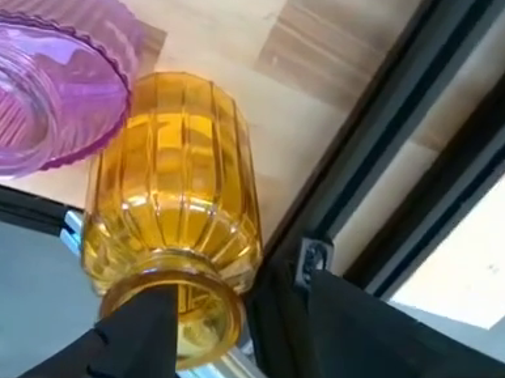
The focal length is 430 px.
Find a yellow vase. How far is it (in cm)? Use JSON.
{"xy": [169, 190], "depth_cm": 11.4}
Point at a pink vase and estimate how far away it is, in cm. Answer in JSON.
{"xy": [1, 93], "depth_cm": 11.0}
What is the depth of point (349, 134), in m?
0.196
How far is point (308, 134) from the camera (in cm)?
20.1
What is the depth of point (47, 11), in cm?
11.3
